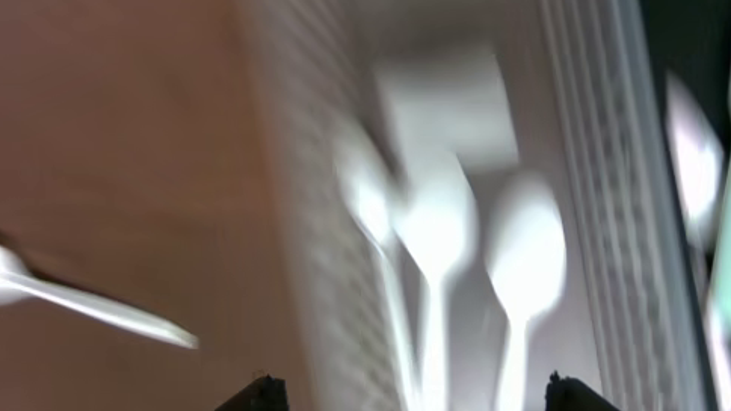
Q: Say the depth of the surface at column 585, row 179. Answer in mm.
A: The surface at column 585, row 179 sits about 247 mm away.
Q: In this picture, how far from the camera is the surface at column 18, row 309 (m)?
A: 0.317 m or so.
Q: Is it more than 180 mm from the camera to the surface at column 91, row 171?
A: yes
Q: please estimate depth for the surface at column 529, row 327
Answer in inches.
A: The surface at column 529, row 327 sits about 10.1 in away.
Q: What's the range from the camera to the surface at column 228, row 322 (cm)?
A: Around 29.0 cm.
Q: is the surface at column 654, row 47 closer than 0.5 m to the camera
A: yes
